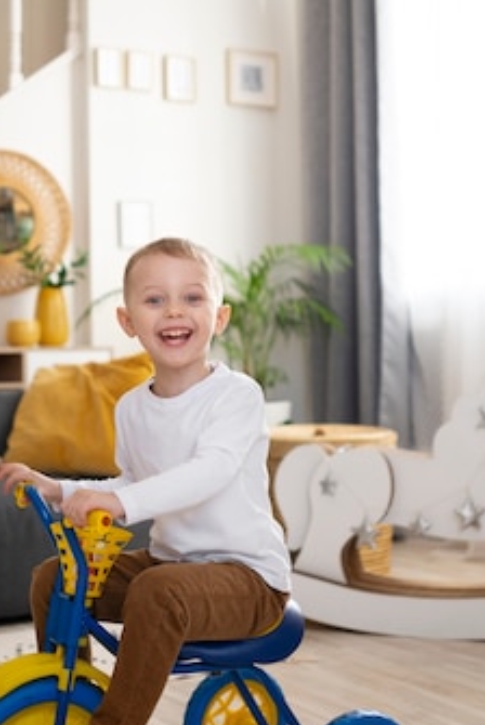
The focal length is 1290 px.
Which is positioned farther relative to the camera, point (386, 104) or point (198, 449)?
point (386, 104)

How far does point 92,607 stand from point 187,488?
0.26m

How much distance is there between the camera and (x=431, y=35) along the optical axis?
16.4 ft

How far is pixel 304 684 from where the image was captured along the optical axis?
2890mm

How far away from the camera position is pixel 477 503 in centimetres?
337

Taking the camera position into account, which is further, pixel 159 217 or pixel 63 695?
pixel 159 217

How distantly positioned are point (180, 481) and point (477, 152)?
10.6 feet

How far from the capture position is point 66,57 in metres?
5.49

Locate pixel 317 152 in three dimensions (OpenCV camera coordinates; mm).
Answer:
(331, -931, 5659)

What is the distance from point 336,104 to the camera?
5.47 m

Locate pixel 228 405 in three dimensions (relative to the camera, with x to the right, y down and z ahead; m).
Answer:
(-0.02, 0.06, 1.92)

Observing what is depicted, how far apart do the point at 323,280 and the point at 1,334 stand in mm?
1433

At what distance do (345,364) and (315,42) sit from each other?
145cm

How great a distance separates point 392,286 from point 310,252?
372 mm

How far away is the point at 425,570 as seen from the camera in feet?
14.3

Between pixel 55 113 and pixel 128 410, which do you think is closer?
pixel 128 410

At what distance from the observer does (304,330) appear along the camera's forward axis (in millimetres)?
5608

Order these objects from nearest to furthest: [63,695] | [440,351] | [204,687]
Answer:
[63,695]
[204,687]
[440,351]

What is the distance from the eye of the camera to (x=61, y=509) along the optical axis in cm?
180

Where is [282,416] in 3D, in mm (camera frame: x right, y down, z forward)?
(158, 212, 5093)

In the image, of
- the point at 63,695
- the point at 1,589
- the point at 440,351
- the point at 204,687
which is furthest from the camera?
the point at 440,351

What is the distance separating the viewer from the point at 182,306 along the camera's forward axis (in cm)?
192

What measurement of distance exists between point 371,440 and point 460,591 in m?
0.74
